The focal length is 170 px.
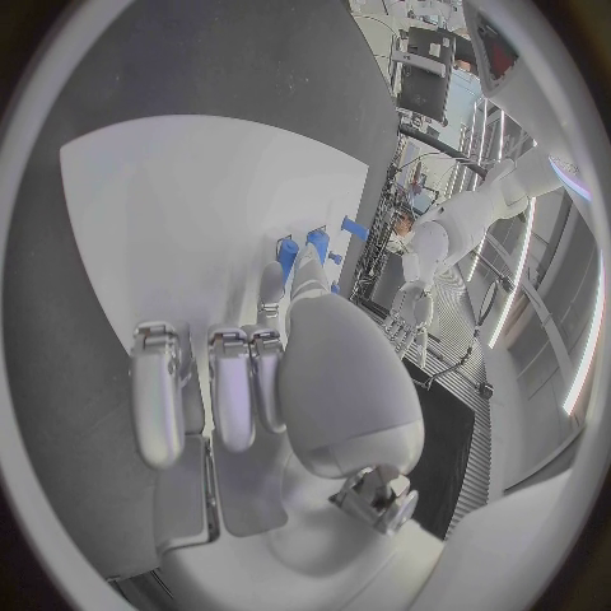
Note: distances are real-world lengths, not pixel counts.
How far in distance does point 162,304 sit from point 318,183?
15.7 centimetres

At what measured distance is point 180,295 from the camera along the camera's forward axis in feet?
0.276

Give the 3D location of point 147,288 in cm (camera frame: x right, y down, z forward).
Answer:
(-7.6, -0.7, 6.5)

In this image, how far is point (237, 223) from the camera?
0.099m

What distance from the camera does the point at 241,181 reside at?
88 mm

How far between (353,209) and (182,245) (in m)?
0.281

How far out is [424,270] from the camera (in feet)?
1.087

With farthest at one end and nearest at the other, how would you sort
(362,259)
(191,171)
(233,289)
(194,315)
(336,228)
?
(362,259), (336,228), (233,289), (194,315), (191,171)

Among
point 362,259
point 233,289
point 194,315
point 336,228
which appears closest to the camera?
point 194,315

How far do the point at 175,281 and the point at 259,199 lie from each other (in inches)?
2.63

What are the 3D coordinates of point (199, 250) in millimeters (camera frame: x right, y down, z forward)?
(-56, -24, 84)

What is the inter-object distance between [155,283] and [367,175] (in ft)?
1.188

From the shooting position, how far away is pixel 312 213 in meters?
0.169

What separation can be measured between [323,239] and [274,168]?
0.071m

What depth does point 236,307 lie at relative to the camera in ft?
0.423

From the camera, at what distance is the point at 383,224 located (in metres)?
0.657

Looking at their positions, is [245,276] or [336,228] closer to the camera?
[245,276]

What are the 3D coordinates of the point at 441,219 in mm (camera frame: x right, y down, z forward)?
(334, -163, 307)

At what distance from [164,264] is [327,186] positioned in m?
0.168

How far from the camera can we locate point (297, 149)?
0.370 feet

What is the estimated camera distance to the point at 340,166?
0.181m

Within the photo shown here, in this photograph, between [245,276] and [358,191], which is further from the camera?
[358,191]

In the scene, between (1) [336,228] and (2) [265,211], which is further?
(1) [336,228]
